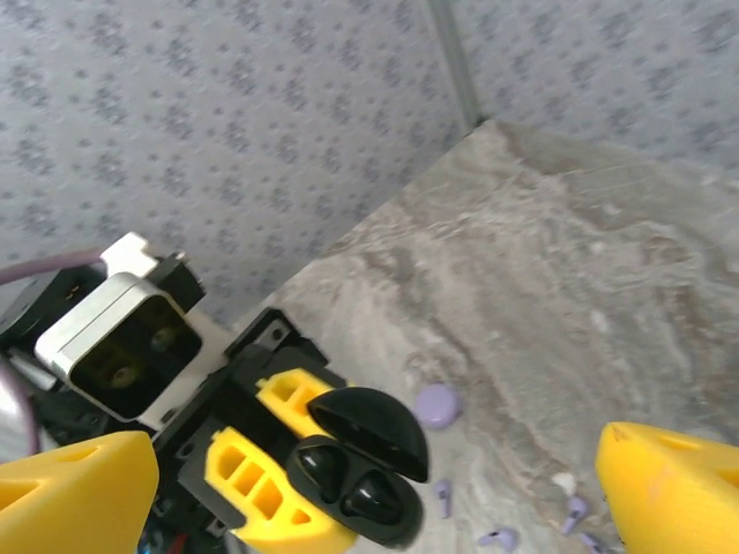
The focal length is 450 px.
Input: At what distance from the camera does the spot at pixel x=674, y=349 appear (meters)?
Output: 0.439 m
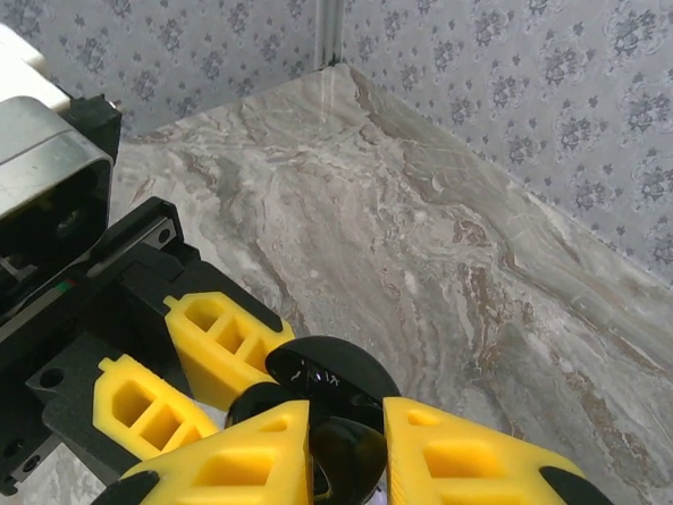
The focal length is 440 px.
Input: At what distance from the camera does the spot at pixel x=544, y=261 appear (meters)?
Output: 0.556 m
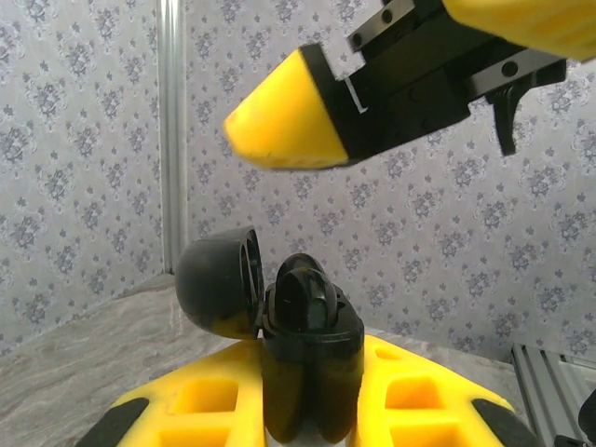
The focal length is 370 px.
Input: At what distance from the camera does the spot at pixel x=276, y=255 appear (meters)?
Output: 0.787 m
